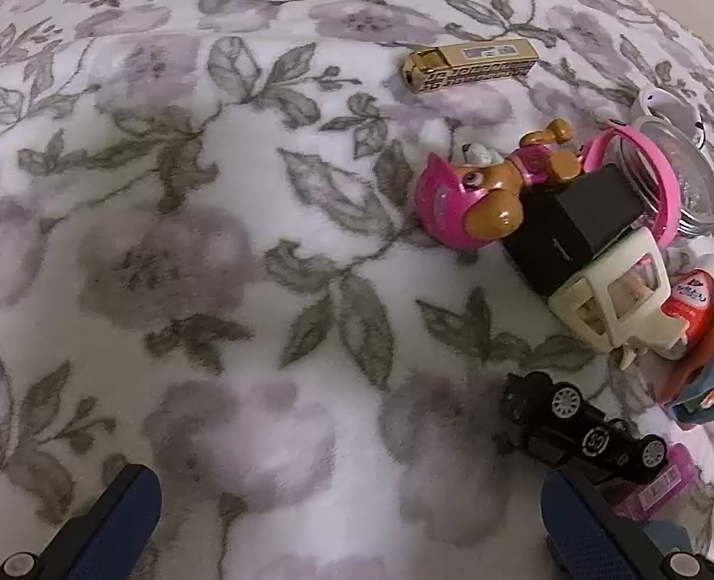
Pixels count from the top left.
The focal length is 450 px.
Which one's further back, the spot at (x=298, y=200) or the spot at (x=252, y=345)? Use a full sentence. Measured from the camera, the farther of the spot at (x=298, y=200) and the spot at (x=252, y=345) is the spot at (x=298, y=200).
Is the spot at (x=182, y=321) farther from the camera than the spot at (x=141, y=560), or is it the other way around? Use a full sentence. Of the spot at (x=182, y=321) and the spot at (x=141, y=560), the more distant from the viewpoint is the spot at (x=182, y=321).
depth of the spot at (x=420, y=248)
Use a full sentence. Measured from the camera, the spot at (x=420, y=248) is 181 mm away.
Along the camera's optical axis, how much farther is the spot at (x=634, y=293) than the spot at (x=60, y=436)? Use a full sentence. The spot at (x=634, y=293) is more remote from the camera than the spot at (x=60, y=436) by 29 mm.
